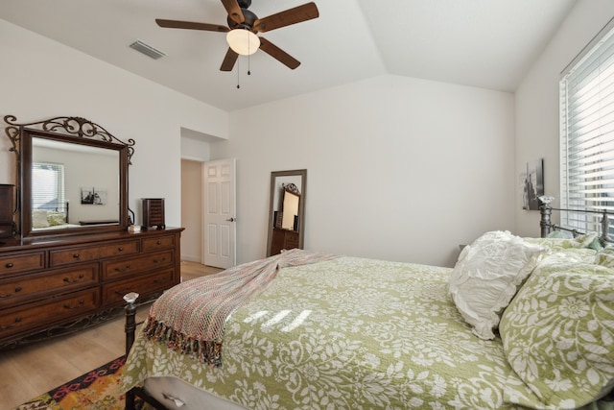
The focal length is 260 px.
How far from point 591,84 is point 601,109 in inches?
9.3

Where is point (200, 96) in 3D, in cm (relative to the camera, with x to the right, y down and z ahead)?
(-167, -170, 406)

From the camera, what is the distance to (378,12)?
7.23 ft

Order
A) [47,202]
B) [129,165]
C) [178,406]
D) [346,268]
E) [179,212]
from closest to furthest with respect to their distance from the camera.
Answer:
[178,406]
[346,268]
[47,202]
[129,165]
[179,212]

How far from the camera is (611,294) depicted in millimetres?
722

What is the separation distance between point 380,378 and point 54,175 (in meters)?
3.41

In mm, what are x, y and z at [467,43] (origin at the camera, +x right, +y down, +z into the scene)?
(1446, -1450, 2334)

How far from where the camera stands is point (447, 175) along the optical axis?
3.13m

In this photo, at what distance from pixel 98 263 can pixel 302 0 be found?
3.08 metres

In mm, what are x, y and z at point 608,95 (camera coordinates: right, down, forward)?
(1784, -647, 1534)

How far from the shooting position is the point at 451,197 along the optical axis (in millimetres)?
3119

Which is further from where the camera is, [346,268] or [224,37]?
[224,37]

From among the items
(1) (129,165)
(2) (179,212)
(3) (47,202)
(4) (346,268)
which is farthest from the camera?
(2) (179,212)

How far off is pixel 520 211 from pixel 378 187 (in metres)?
1.53

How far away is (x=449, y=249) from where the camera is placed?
315 cm

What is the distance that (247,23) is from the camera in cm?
199

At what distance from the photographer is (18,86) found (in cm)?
249

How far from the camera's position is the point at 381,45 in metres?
2.77

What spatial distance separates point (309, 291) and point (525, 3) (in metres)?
2.44

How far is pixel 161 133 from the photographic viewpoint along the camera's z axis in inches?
145

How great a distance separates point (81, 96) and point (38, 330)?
2405mm

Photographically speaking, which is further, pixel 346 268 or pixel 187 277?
pixel 187 277

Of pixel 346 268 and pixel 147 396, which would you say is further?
pixel 346 268
